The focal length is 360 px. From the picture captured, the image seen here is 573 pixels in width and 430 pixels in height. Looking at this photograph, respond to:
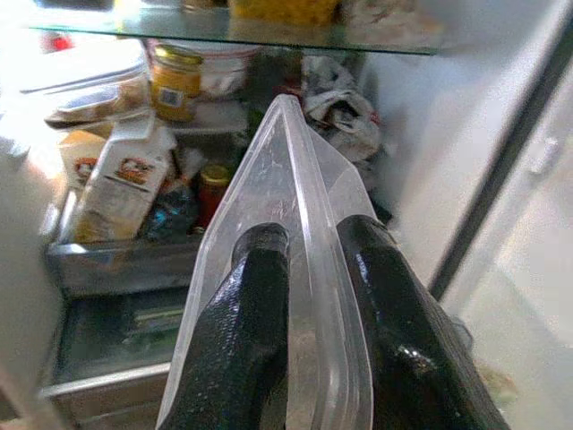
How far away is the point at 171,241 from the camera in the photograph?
19.20 inches

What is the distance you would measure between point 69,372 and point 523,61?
621mm

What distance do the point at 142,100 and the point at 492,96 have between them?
39.4 cm

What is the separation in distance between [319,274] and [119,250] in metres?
0.45

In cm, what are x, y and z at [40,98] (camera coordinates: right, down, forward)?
(-26.6, -12.0, 38.8)

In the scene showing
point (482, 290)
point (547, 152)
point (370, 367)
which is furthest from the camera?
point (482, 290)

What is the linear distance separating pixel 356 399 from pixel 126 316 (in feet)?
1.72

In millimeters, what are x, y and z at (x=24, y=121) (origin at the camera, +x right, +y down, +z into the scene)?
(-295, -100, 404)

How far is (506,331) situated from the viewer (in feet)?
1.19

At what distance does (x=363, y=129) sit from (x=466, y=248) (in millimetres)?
203

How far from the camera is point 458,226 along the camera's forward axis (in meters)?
0.43

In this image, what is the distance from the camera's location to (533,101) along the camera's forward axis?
0.34 m

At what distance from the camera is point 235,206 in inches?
8.07

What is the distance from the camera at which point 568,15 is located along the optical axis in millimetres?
309

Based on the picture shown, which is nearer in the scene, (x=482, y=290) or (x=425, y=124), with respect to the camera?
(x=482, y=290)

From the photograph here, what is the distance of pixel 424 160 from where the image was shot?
47.4 centimetres

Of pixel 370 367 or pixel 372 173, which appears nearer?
pixel 370 367

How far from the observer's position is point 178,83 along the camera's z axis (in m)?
0.47

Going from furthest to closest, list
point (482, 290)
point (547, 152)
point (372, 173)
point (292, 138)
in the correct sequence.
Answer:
point (372, 173) → point (482, 290) → point (547, 152) → point (292, 138)

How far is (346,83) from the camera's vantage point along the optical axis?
0.55 m

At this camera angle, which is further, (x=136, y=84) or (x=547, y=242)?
(x=136, y=84)

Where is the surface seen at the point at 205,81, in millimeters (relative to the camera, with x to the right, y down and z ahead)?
(-116, -186, 521)

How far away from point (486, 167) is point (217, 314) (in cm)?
40.7
